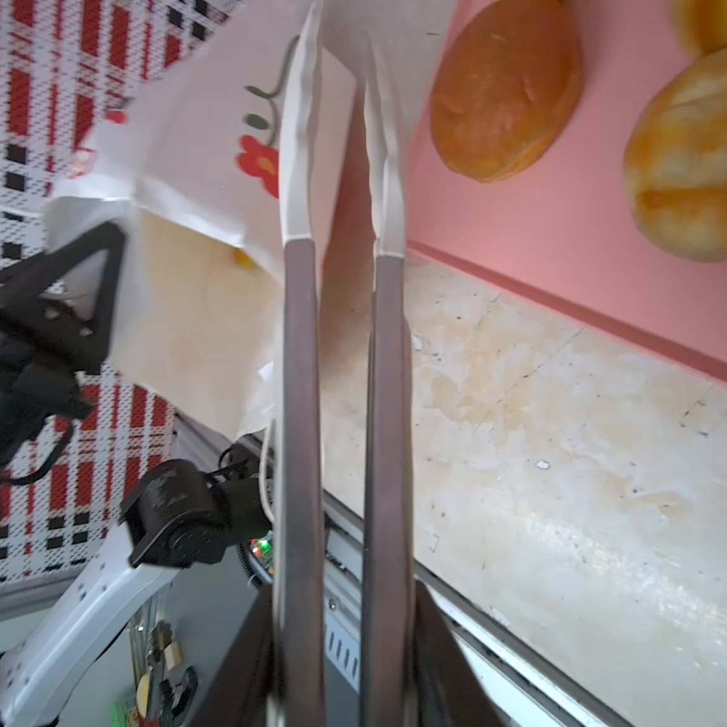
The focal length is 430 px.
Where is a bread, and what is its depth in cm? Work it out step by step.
Position in the image: (507, 85)
Endpoints: (432, 91), (580, 91)
Size in the image = 580 - 432 = 148 px
Real size ≈ 8.5 cm
Distance = focal length × real size / size in the image = 430 × 8.5 / 148 = 24.7 cm
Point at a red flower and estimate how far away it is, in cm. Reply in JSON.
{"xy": [260, 159], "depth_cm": 25.5}
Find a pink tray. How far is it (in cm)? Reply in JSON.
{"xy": [541, 232], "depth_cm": 26.5}
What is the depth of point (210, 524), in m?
0.392
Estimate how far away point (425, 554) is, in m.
0.328
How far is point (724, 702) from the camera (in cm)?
19.9
